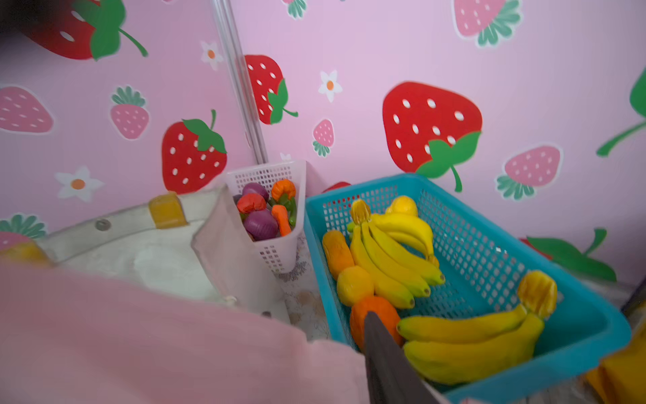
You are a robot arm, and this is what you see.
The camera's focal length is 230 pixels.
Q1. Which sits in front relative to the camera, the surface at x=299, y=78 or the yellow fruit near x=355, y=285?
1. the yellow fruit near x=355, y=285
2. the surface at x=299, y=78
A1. 1

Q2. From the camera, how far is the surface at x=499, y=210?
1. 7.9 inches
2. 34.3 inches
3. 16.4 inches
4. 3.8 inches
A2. 3

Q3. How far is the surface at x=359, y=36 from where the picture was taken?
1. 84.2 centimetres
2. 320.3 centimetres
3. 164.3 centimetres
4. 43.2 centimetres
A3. 4

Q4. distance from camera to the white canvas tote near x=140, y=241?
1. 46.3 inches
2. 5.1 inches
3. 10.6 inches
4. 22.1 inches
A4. 3

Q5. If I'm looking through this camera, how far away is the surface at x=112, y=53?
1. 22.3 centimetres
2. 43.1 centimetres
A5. 2

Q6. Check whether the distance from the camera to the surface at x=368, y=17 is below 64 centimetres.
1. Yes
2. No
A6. 1

